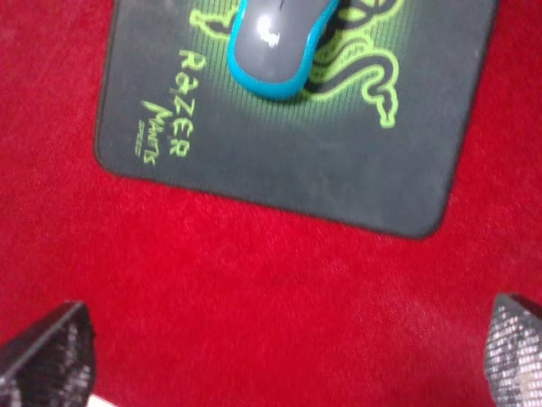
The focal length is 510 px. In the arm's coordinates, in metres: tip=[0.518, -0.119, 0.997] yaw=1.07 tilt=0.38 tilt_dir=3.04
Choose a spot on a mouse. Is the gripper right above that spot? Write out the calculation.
Mouse: pixel (275, 33)
Going straight down, the gripper lands at: (316, 229)
Error right in the image ≈ -0.024 m
Error up in the image ≈ 0.123 m
Image right, in the arm's axes = (cos(yaw), sin(yaw)) = (cos(1.07), sin(1.07)) = (0.480, 0.877)
Image up, in the arm's axes = (-sin(yaw), cos(yaw)) = (-0.877, 0.480)
Move = error right · image right + error up · image up = -0.024 · (0.480, 0.877) + 0.123 · (-0.877, 0.480) = (-0.119, 0.038) m
Goal = tip + move = (0.518, -0.119) + (-0.119, 0.038) = (0.399, -0.081) m
Length of the move = √((-0.119)² + 0.038²) = 0.125 m
Lined up (within 0.02 m)? 0.125 ≥ 0.02, so no
